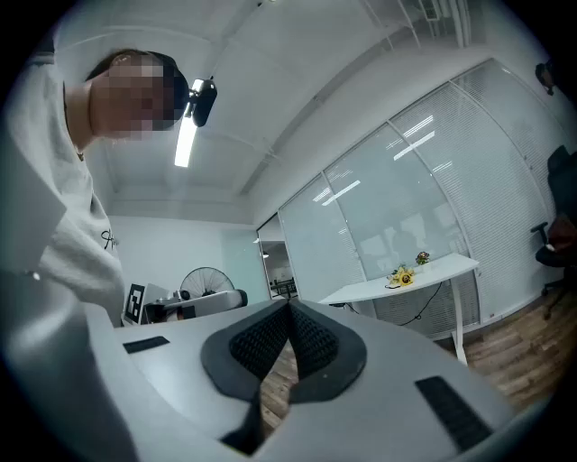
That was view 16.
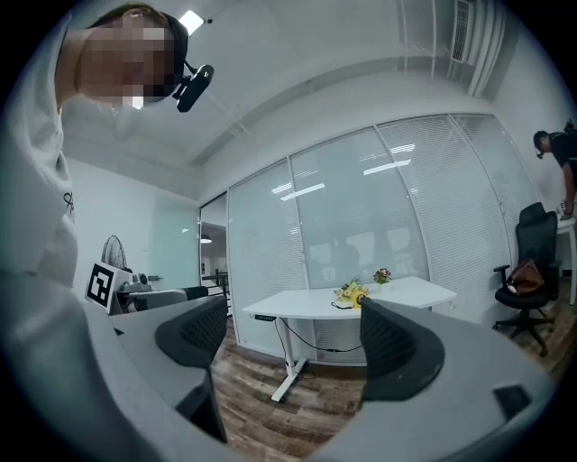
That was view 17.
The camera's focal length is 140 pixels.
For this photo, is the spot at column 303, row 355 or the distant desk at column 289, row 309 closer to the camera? The distant desk at column 289, row 309
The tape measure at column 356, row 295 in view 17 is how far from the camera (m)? 0.59 m
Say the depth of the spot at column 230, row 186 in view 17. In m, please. 1.94 m
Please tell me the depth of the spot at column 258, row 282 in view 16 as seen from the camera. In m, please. 2.62 m
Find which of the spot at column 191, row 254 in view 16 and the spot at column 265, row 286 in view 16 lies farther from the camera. The spot at column 265, row 286 in view 16
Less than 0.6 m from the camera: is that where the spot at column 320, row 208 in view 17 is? Nope
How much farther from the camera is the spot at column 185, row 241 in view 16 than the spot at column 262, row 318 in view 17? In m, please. 1.37 m
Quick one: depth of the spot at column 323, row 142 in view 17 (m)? 1.37 m
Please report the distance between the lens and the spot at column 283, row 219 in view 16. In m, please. 2.39 m
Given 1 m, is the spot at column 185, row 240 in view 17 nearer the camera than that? Nope
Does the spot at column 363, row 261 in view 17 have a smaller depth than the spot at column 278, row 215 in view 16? Yep
